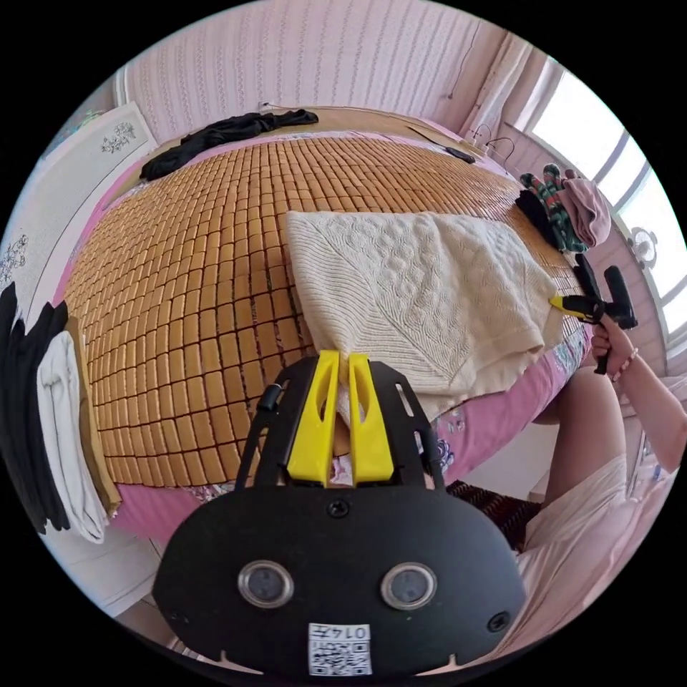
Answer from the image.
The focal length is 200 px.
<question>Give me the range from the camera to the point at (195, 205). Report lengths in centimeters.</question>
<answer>30.8 centimetres, roughly.</answer>
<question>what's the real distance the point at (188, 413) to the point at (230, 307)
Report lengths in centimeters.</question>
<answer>Somewhere around 14.8 centimetres.</answer>
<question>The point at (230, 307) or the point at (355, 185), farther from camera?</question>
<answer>I think the point at (355, 185).</answer>
